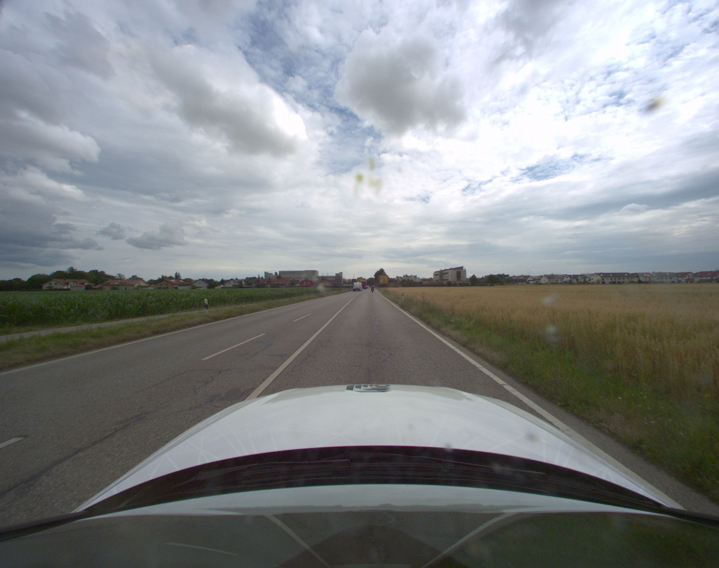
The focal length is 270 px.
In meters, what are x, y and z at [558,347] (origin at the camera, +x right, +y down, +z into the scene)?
(3.42, 1.13, 4.73)

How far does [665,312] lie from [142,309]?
23991 millimetres

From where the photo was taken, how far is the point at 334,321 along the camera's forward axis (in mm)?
11663

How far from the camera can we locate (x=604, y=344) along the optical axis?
4.47 m

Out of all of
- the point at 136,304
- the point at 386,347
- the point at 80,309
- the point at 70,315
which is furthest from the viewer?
the point at 136,304

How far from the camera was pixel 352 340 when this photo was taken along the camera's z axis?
24.9 feet

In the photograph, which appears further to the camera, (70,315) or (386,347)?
(70,315)

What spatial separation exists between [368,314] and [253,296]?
2188 centimetres

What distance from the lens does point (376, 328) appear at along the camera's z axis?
31.9 feet

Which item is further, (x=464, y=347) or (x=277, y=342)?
(x=277, y=342)

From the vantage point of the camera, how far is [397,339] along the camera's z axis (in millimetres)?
7601

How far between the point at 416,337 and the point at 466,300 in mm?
6254

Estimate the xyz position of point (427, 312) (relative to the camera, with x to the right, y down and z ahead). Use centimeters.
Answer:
(304, 146, 1293)

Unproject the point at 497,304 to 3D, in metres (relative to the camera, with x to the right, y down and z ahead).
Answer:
(5.04, 0.80, 10.18)

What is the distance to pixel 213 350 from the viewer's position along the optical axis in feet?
21.9

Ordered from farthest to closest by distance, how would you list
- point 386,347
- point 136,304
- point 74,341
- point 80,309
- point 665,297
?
point 136,304 → point 80,309 → point 665,297 → point 74,341 → point 386,347

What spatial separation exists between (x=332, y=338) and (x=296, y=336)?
3.82 ft

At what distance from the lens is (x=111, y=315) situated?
606 inches

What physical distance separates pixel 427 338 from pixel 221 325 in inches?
346

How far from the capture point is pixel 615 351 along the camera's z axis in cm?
412

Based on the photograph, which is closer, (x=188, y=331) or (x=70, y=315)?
(x=188, y=331)

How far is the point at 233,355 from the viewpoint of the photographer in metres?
6.07

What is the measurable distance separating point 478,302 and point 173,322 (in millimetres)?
12970
